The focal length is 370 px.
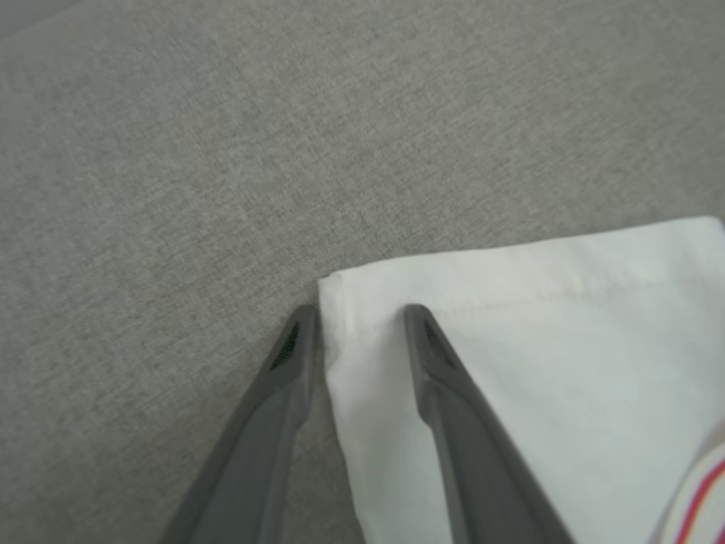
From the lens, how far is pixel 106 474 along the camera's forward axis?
0.301 ft

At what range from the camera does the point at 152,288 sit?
10.3cm

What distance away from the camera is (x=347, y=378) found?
107 millimetres

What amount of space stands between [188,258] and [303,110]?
0.191 feet

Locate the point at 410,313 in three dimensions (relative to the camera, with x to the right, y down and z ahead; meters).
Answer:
(0.014, 0.012, 0.107)

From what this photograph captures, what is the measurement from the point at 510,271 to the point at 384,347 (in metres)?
0.05

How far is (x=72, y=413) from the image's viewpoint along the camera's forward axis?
0.308 feet

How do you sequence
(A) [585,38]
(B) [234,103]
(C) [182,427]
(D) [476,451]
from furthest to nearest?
(A) [585,38]
(B) [234,103]
(C) [182,427]
(D) [476,451]

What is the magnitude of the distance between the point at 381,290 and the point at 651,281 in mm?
97

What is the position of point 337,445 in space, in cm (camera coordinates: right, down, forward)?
(-0.7, 5.0, 10.5)

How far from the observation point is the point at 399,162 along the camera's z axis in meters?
0.12

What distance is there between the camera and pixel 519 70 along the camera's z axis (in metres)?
0.14

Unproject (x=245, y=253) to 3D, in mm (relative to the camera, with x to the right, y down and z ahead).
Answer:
(-34, -5, 108)

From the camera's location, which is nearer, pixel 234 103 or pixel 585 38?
pixel 234 103

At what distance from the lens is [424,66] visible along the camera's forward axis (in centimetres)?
13.0

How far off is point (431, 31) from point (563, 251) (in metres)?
0.09

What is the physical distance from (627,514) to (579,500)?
0.055 feet

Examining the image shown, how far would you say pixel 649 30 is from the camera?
15.0 cm

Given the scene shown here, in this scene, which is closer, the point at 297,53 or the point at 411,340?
the point at 411,340

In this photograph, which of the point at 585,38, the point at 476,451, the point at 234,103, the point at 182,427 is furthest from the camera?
the point at 585,38

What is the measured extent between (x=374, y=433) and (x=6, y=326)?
104 millimetres

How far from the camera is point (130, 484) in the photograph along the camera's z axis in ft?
0.30

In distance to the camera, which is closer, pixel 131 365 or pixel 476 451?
pixel 476 451
